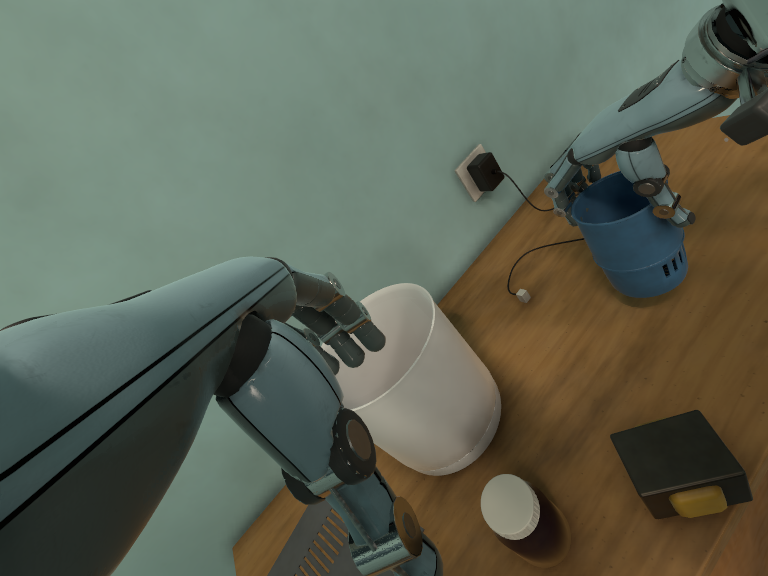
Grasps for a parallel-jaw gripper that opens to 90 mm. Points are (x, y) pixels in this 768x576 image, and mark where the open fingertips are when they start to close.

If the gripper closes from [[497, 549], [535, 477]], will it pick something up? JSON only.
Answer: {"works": true}

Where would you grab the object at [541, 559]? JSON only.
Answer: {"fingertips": [[497, 554], [544, 479]]}

